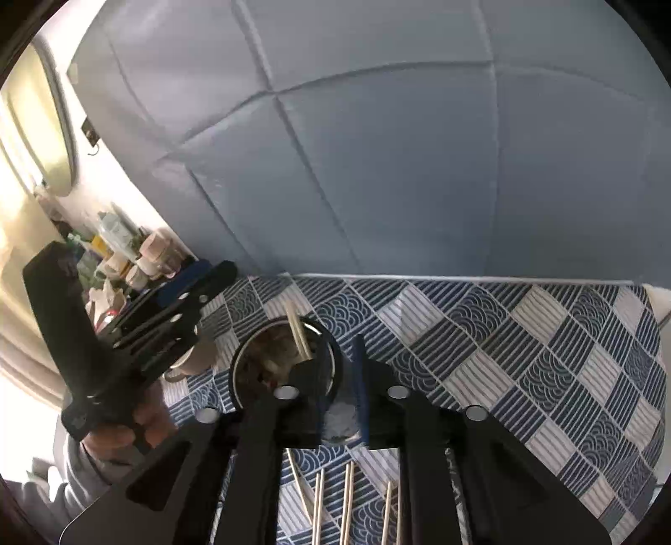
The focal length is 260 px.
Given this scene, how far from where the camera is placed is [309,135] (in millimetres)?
242

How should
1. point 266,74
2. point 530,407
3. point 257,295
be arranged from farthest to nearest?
point 257,295
point 530,407
point 266,74

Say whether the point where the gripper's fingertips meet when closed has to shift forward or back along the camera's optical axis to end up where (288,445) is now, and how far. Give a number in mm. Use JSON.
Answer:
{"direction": "back", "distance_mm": 62}

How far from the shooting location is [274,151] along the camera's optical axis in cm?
26.9

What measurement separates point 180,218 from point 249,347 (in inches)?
13.88

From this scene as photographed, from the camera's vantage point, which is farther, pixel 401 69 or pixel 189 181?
pixel 189 181

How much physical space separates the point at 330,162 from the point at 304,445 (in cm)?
26.8

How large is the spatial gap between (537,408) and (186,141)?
59.3cm

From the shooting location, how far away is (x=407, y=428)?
6.4 cm

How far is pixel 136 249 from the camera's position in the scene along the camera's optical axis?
0.502 meters

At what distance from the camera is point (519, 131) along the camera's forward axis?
166mm

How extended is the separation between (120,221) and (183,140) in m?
0.416

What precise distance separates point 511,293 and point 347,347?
269mm

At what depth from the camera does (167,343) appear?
0.391 ft

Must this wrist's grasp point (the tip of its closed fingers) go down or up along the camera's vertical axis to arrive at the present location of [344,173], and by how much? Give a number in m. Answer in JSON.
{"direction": "up", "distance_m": 0.155}

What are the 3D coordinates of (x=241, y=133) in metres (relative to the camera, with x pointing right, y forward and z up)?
(-0.109, 0.254, 0.171)

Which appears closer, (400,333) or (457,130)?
(457,130)

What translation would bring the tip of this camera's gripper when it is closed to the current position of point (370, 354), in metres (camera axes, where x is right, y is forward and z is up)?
(0.051, 0.227, -0.073)

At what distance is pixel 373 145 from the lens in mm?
235

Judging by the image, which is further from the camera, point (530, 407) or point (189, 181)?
point (189, 181)

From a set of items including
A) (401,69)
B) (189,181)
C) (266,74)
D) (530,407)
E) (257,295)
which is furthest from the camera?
(257,295)

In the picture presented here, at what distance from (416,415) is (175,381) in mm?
495

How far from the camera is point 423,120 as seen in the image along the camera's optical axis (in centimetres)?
19.6

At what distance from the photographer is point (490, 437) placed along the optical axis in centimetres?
5.5

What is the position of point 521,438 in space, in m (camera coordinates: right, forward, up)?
(0.235, 0.210, -0.201)

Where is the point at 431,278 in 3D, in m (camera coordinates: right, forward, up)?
(0.155, 0.394, 0.000)

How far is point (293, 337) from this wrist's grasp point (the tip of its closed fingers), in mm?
120
